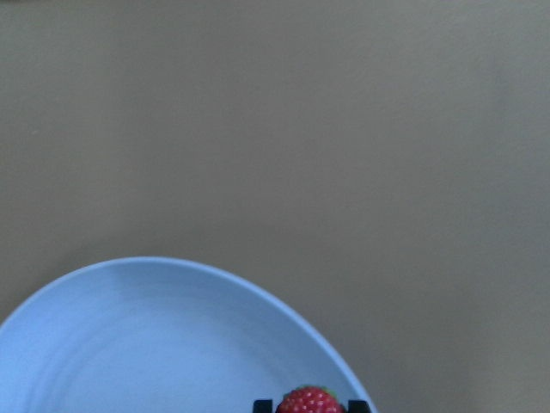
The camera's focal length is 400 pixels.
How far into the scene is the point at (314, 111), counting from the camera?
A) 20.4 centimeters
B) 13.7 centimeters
A) 20.4 centimeters
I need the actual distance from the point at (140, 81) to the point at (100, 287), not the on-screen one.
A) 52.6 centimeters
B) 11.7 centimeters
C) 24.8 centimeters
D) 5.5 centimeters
B) 11.7 centimeters
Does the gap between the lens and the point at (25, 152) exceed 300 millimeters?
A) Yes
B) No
B) No
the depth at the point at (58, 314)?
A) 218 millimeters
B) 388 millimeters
A) 218 millimeters
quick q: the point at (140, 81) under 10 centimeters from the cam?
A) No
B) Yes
A) No
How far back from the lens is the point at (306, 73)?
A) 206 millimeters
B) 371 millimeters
A) 206 millimeters
